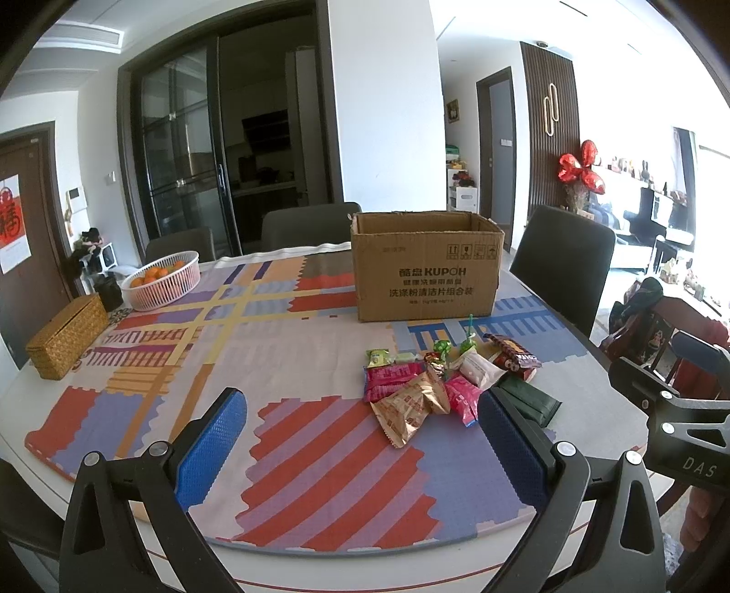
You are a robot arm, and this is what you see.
### Would you say the spot at pixel x=332, y=271 lies more than 1 m from where the camera is?
a: Yes
b: No
b: No

### Would you say the spot at pixel x=232, y=377 lies more than 0.16 m from where the camera is?
a: Yes
b: No
a: Yes

### Would you say the spot at pixel x=197, y=122 lies more than 3 m from where the camera is?
a: Yes
b: No
b: No

### Would you say the spot at pixel x=355, y=468 lies more than 0.3 m from where the camera is?
a: No
b: Yes
a: No

